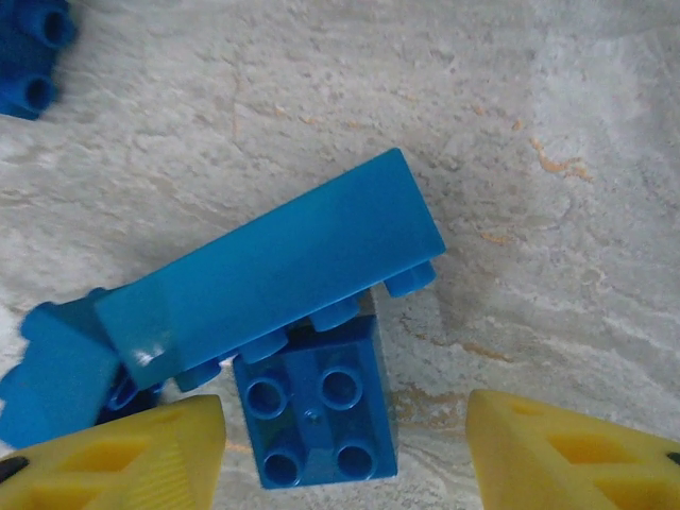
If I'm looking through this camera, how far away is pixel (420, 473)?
0.11 m
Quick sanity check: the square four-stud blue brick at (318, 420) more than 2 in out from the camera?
Yes
